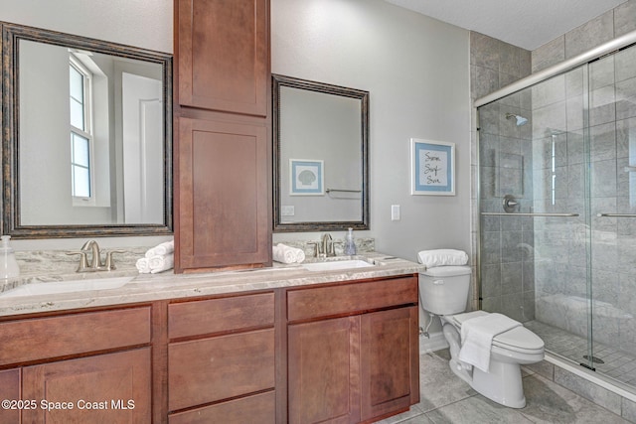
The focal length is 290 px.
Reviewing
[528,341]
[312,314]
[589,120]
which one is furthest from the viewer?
[589,120]

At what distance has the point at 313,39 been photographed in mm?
2014

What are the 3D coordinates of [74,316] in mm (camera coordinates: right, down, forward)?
(-876, 375, 1052)

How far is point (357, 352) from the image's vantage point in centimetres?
149

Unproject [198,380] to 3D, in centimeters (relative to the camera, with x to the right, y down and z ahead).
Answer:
(-50, 70, 122)

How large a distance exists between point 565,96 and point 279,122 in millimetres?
2132

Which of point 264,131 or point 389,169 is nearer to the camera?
point 264,131

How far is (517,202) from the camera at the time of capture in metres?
2.50

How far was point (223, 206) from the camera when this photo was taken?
4.86ft

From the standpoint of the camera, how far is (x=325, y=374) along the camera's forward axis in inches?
56.6

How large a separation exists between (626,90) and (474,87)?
978mm

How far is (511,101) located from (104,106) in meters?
2.92

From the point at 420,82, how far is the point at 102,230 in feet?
7.94

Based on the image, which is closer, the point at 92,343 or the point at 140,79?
the point at 92,343

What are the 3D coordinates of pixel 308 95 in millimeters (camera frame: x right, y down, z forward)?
(-64, -793, 1997)

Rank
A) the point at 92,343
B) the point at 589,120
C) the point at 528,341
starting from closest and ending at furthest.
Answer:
the point at 92,343 < the point at 528,341 < the point at 589,120

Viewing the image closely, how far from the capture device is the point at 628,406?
163 cm

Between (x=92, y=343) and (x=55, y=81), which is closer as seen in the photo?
(x=92, y=343)

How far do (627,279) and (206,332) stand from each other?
281cm

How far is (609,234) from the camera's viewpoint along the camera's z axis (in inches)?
84.4

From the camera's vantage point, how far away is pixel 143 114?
1.61 metres

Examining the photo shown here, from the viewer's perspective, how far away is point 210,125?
1466 millimetres

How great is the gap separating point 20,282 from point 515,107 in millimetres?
3414
